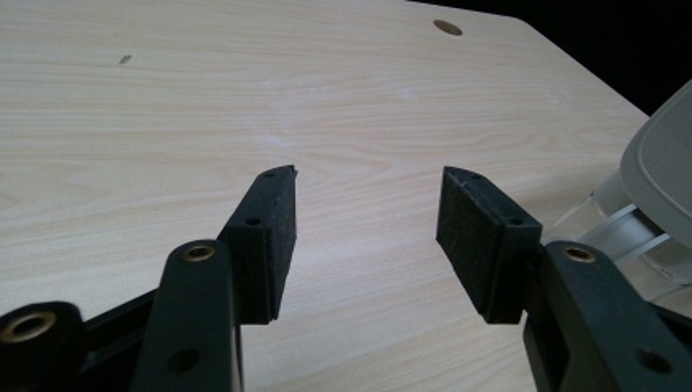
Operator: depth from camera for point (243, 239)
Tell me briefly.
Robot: From where the picture was taken, point (243, 239) is about 78 millimetres away.
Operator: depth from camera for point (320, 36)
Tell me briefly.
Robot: From where the picture was taken, point (320, 36) is about 412 millimetres away.
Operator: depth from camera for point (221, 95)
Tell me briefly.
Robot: From where the picture was taken, point (221, 95) is about 296 millimetres away.
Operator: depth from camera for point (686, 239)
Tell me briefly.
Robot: From where the picture was taken, point (686, 239) is about 167 millimetres away.
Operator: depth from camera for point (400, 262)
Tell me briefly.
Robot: From where the picture was taken, point (400, 262) is about 235 millimetres away.
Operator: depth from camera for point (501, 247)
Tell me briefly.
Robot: From where the picture was taken, point (501, 247) is about 79 millimetres away.
